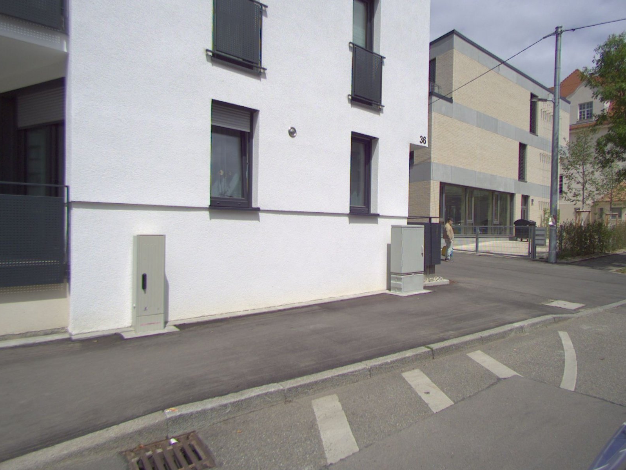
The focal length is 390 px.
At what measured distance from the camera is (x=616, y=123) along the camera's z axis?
40.8ft

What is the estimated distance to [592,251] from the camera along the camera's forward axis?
55.3ft

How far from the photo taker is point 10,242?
14.7 ft

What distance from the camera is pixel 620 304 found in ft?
24.6

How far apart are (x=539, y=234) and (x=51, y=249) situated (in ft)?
54.2

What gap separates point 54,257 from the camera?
549 cm

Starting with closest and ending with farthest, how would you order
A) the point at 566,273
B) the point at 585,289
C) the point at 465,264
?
1. the point at 585,289
2. the point at 566,273
3. the point at 465,264

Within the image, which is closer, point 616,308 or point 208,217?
point 208,217

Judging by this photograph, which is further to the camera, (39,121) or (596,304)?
(596,304)

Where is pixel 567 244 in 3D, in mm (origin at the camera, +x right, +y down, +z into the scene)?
(10142, 352, 15225)

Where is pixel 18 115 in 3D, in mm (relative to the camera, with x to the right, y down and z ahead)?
(-4424, -1723, 5955)

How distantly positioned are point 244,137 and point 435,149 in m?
16.2

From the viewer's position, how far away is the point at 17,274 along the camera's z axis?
4.57m

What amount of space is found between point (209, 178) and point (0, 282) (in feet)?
9.00

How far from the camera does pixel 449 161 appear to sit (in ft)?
70.2

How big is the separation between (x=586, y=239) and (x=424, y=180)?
7.90 m

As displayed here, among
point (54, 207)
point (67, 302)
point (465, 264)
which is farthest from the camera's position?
point (465, 264)

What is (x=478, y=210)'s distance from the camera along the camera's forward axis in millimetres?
29192

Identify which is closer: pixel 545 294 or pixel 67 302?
pixel 67 302

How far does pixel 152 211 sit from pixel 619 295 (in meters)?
9.56

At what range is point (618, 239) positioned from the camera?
63.5 ft

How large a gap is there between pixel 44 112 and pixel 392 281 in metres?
6.67

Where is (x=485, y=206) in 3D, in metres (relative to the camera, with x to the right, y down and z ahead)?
(12.90, -2.06, 28.69)
